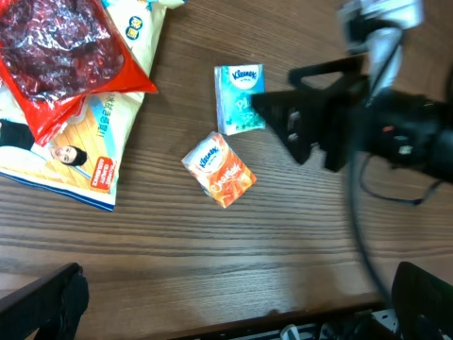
Operator: Looking from the camera, on which side of the orange Kleenex pack would you find the red pouch, left or right?
Robot: Left.
Operator: From the camera's view, which way should the orange Kleenex pack be slid if it is meant to get closer to the red pouch sideways: left or right?
Robot: Left.
Operator: If a background remover erased everything farther away than the nearer of the orange Kleenex pack and the red pouch, would the orange Kleenex pack be erased?
Robot: Yes.
Operator: With depth measured from the camera, does `depth(the orange Kleenex pack) < depth(the red pouch)` hold?
Robot: No.
